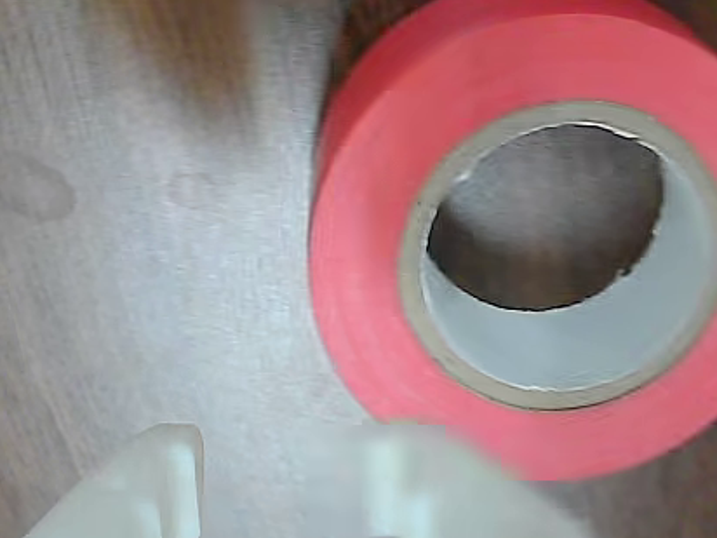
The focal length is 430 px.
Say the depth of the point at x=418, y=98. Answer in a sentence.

Relative to the camera, the point at x=418, y=98 sits at a depth of 0.107 metres.

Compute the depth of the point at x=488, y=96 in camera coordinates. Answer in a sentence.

Looking through the camera, the point at x=488, y=96 is about 0.109 metres away.

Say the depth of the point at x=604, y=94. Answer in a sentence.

In this image, the depth of the point at x=604, y=94 is roughly 0.112 metres.

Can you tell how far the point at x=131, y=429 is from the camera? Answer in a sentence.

The photo places the point at x=131, y=429 at a depth of 0.168 metres.

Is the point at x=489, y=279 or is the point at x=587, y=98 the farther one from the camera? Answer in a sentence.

Of the point at x=489, y=279 and the point at x=587, y=98, the one sitting further away is the point at x=489, y=279.

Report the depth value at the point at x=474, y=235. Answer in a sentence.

Judging by eye, the point at x=474, y=235 is 0.157 metres from the camera.

